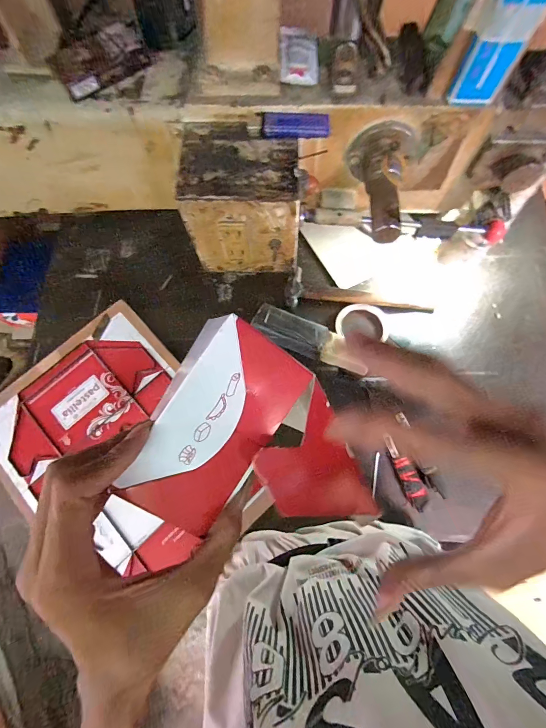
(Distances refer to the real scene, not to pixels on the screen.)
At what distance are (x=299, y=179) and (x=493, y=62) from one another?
18.8 cm

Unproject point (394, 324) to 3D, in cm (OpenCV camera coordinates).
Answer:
(21.9, -7.0, 60.5)

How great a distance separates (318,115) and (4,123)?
1.080 ft

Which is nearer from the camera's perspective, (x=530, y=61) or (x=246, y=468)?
(x=246, y=468)

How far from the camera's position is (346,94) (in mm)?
337

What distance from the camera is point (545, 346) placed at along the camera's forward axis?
1.931 ft

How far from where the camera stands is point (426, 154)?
38.0 centimetres

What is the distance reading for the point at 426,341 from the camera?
59.4cm

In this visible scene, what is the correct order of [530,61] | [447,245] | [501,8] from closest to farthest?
[501,8] → [530,61] → [447,245]

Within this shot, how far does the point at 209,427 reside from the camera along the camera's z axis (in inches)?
7.77

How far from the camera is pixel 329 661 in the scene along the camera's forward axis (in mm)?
247

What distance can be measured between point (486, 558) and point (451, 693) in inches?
3.90

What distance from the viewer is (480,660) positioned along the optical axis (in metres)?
0.211

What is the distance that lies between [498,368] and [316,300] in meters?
0.343

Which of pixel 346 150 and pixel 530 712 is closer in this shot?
pixel 530 712

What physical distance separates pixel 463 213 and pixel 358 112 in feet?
0.805

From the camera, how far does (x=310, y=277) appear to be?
25.22 inches

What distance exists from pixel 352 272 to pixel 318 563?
1.660 feet

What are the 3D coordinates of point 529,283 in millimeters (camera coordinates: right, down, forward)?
(481, -151, 631)

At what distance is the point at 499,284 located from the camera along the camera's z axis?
2.060 ft

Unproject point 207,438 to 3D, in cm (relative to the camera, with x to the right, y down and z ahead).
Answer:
(-3.8, 4.4, 19.8)

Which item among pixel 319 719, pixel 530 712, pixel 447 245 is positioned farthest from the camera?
pixel 447 245

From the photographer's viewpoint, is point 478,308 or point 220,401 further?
point 478,308
